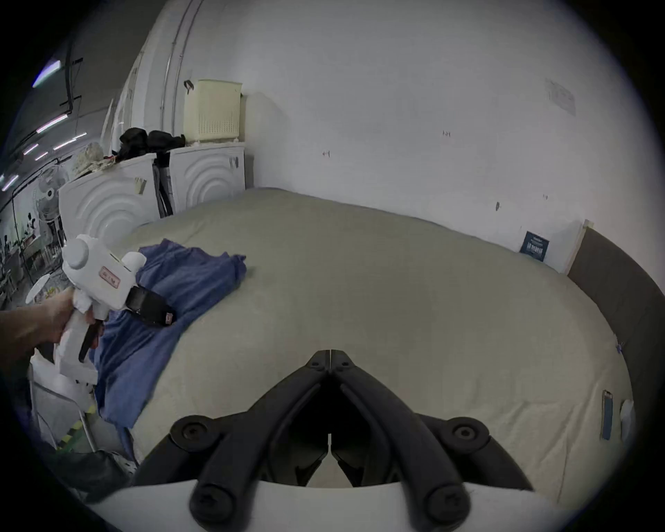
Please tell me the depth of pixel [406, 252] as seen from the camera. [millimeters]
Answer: About 540 millimetres
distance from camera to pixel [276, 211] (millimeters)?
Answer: About 778 millimetres
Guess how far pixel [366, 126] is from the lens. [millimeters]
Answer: About 858 millimetres
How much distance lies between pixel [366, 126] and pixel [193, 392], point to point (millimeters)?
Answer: About 1180 millimetres
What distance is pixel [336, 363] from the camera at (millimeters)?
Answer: About 93 millimetres
